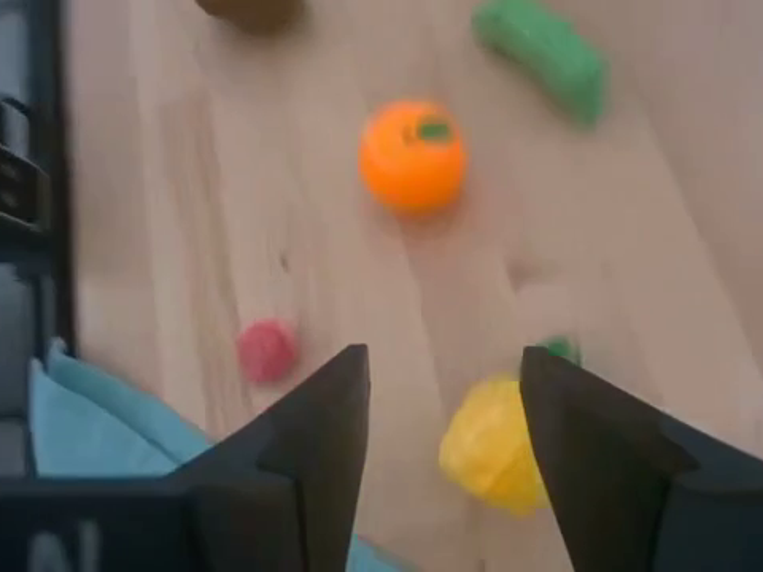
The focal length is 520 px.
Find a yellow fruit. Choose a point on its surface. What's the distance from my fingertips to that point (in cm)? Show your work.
Where the fingertips would meet: pixel (456, 367), depth: about 10.9 cm
Yellow fruit: pixel (491, 445), depth: about 20.0 cm
Forward = object depth - fingertip depth = 20.0 - 10.9 = 9.1 cm
Right of the fingertips: about 2.3 cm
Down from the fingertips: about 4.6 cm
Total distance = sqrt(forward^2 + right^2 + down^2) = sqrt(9.1^2 + 2.3^2 + 4.6^2) = 10.5 cm
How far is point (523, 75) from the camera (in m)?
0.288
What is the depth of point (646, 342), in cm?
23.9
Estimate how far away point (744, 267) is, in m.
0.242
